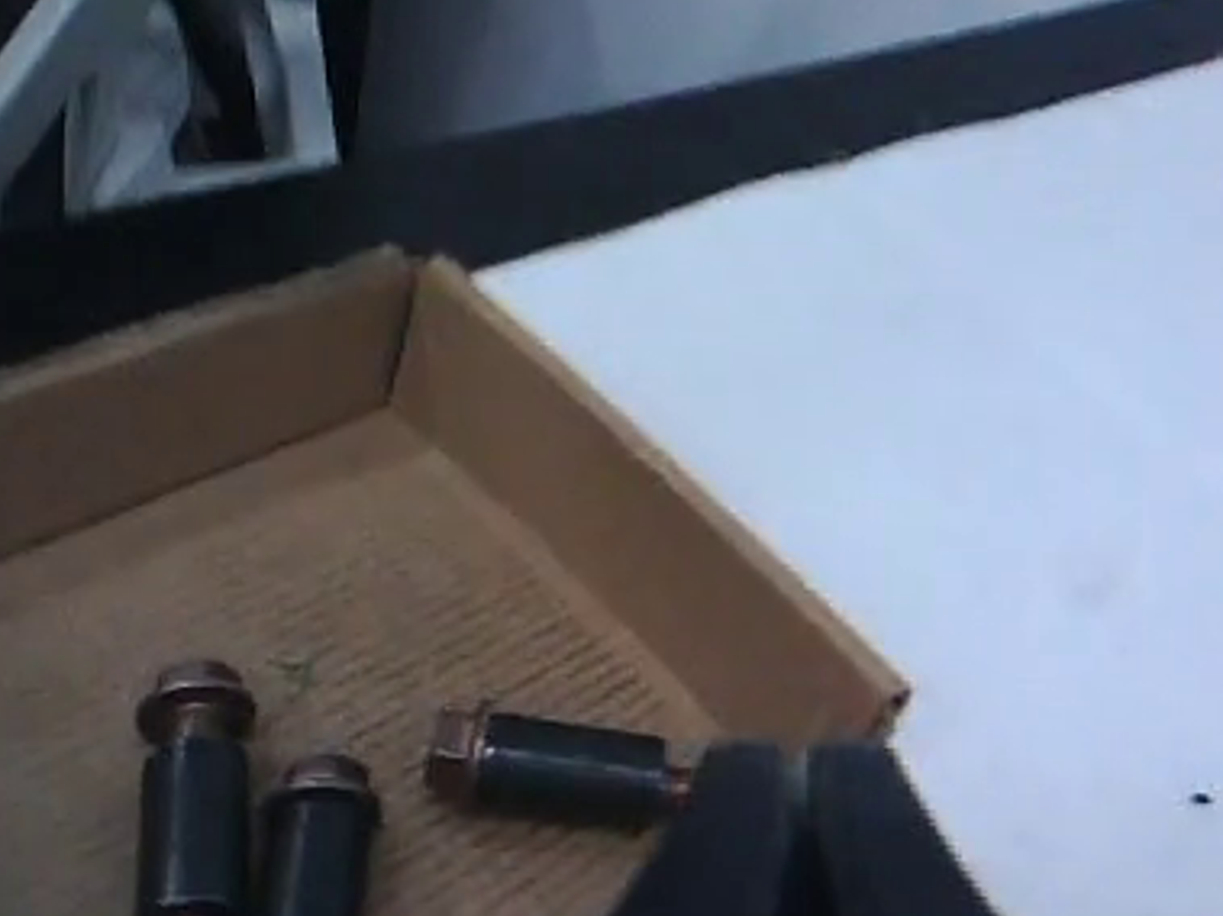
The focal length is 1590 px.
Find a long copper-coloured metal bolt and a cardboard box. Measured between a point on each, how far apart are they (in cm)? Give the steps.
Long copper-coloured metal bolt: pixel (195, 717), depth ≈ 28.4 cm
Cardboard box: pixel (333, 482), depth ≈ 35.5 cm
Offset across the image ≈ 4.0 cm
Depth offset = 35.5 − 28.4 = 7.1 cm
Straight-line distance = √(offset across the image² + depth offset²) = √(4.0² + 7.1²) = 8.1 cm
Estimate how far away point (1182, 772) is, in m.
0.355
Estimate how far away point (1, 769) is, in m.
0.285
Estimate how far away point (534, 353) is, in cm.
34.3
